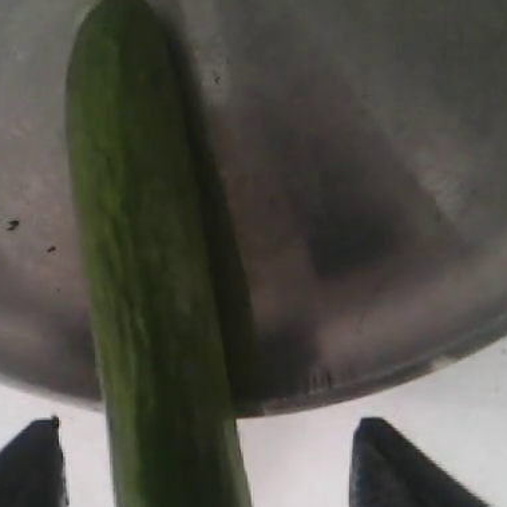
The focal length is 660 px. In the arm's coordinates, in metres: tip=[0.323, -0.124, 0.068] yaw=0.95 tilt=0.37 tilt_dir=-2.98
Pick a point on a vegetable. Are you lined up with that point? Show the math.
Vegetable: pixel (162, 336)
Where the gripper would land: (254, 398)
Error right in the picture ≈ -0.019 m
Error up in the picture ≈ 0.018 m
Picture right, in the arm's axes = (cos(yaw), sin(yaw)) = (cos(0.95), sin(0.95)) = (0.582, 0.813)
Picture up, in the arm's axes = (-sin(yaw), cos(yaw)) = (-0.813, 0.582)
Move = error right × picture right + error up × picture up = -0.019 × (0.582, 0.813) + 0.018 × (-0.813, 0.582) = (-0.026, -0.005) m
New position = tip + move = (0.323, -0.124) + (-0.026, -0.005) = (0.297, -0.129) m
Length of the move = √((-0.026)² + (-0.005)²) = 0.026 m
Lined up (within 0.02 m)? 0.026 ≥ 0.02, so no
